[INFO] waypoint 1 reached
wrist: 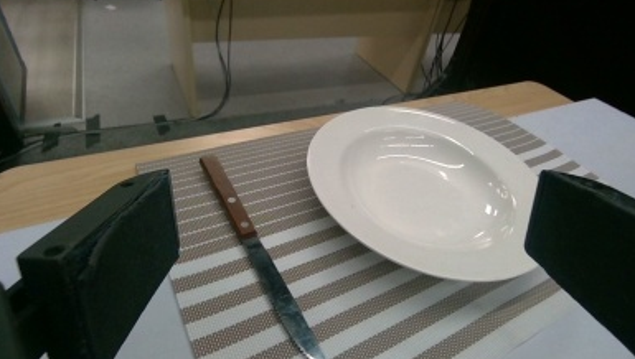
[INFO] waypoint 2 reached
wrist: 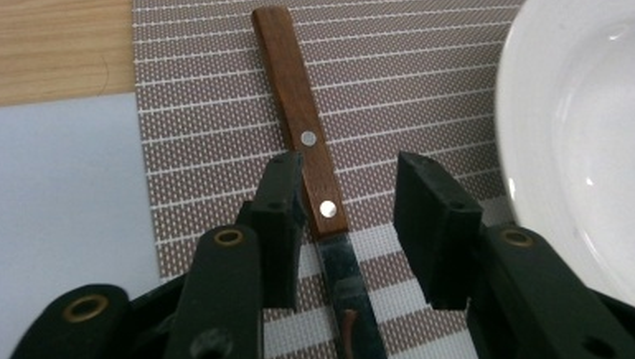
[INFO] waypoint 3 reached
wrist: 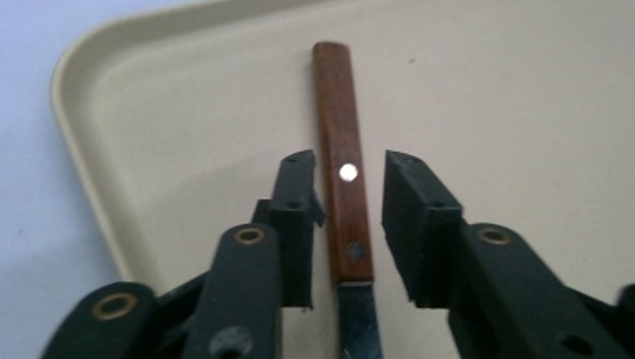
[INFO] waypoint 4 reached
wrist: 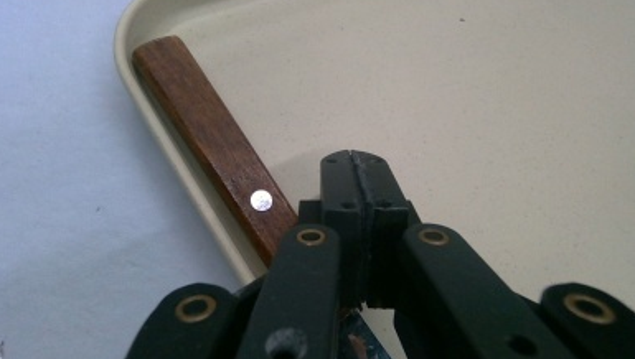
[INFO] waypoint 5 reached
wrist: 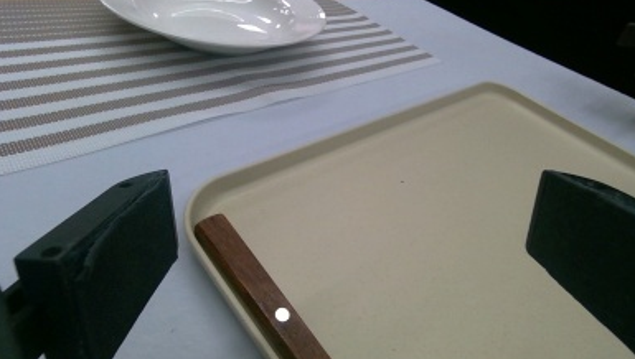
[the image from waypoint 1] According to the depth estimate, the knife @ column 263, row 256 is 0.262 metres from the camera.
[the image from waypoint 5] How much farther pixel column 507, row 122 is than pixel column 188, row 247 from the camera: 0.180 metres.
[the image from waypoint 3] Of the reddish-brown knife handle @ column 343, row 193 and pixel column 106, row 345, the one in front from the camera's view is pixel column 106, row 345.
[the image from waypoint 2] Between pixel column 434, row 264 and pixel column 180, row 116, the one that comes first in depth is pixel column 434, row 264.
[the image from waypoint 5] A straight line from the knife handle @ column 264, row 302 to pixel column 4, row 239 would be 0.123 metres long.
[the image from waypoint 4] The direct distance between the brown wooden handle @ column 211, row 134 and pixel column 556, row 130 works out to 0.142 metres.
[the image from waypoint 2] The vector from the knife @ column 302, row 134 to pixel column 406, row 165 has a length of 0.055 metres.
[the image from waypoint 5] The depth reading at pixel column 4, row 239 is 0.161 metres.
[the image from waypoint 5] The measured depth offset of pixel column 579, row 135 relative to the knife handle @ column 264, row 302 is 0.202 metres.
